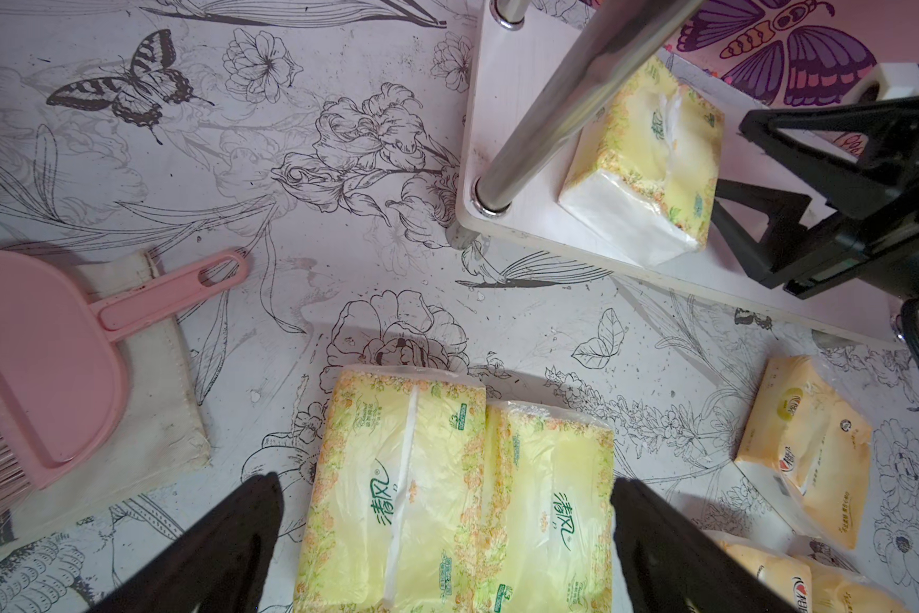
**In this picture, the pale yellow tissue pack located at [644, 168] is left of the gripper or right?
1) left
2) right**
2)

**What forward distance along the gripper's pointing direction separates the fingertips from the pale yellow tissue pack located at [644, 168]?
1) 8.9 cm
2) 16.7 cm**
2)

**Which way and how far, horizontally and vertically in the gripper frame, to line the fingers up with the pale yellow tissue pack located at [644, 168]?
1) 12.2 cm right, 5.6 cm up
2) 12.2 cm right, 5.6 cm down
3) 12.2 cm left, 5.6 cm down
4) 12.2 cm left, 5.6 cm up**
1)

